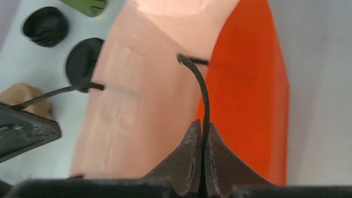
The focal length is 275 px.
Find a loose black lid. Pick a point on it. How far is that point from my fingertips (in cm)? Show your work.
Where the fingertips would meet: pixel (202, 128), depth ≈ 14.9 cm
Loose black lid: pixel (46, 25), depth ≈ 60.8 cm
Ahead = object depth − fingertip depth = 60.8 − 14.9 = 45.9 cm
Right of the fingertips ≈ -35.4 cm
Down from the fingertips ≈ -17.6 cm
Distance = √(ahead² + right² + down²) = √(45.9² + (-35.4)² + (-17.6)²) = 60.6 cm
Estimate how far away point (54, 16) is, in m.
0.608
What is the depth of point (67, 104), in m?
0.567
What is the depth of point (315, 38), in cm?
43.6
